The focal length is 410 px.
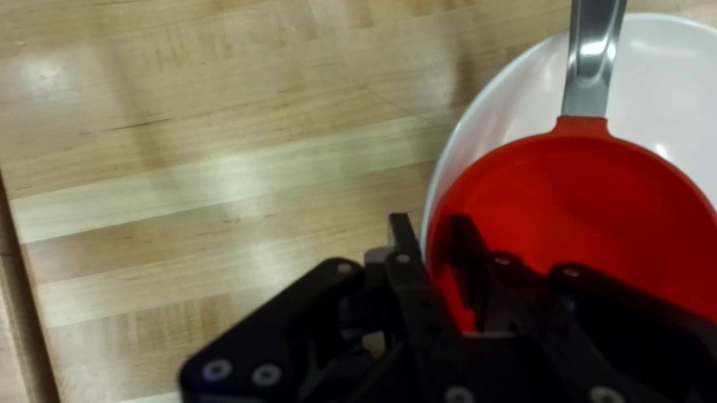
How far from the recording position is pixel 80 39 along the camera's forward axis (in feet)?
0.765

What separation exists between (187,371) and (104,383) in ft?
0.726

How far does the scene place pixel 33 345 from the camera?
251mm

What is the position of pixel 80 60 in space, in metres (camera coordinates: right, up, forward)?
(-0.159, 0.081, 0.234)

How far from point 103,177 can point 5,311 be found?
0.335ft

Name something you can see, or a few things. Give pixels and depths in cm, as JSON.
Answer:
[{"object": "red cup", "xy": [594, 195], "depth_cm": 17.2}]

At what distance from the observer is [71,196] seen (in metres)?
0.241

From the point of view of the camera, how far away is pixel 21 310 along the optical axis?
249mm

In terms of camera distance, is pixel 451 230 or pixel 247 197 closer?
pixel 451 230

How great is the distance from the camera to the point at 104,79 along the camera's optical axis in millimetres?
235

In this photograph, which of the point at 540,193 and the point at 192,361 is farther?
the point at 540,193

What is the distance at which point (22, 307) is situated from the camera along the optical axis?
249mm

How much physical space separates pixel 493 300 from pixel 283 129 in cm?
16.2

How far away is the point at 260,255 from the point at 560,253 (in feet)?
0.526

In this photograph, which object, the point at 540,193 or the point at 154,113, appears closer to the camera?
the point at 540,193

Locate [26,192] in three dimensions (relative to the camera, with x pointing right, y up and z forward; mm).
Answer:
(-196, 6, 241)

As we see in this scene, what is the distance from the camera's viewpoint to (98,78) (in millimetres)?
235

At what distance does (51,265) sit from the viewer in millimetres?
245
